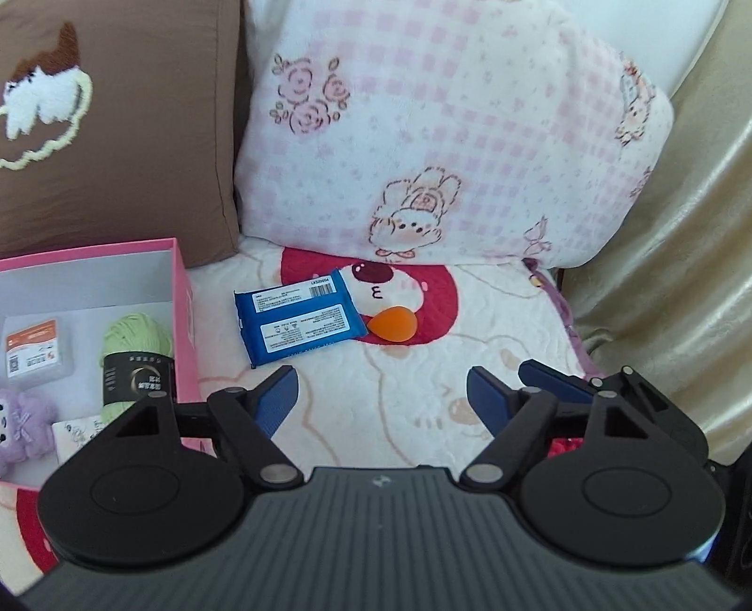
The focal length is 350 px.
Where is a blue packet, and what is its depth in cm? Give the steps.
Pixel: (301, 322)
Edge pixels: (240, 331), (351, 300)
Size in the image = √((351 - 240)² + (331 - 300)²) = 115 px
Physical size ≈ 12.5 cm
Depth = focal length · physical size / size in the image = 350 · 12.5 / 115 = 38.0 cm
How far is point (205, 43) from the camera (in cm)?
20.6
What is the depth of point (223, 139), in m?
0.29
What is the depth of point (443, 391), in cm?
38.1
